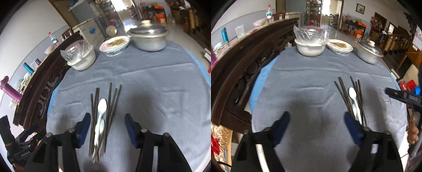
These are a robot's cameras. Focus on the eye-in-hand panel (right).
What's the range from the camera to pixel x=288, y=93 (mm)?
Approx. 275 millimeters.
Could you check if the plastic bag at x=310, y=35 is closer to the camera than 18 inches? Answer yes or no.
Yes.
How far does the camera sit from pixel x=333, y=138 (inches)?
Approx. 8.0 inches.
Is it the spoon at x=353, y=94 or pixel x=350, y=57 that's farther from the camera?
Pixel x=350, y=57.
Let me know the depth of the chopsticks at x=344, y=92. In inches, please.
Approx. 11.7 inches.
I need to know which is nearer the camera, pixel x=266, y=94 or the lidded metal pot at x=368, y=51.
Pixel x=266, y=94.
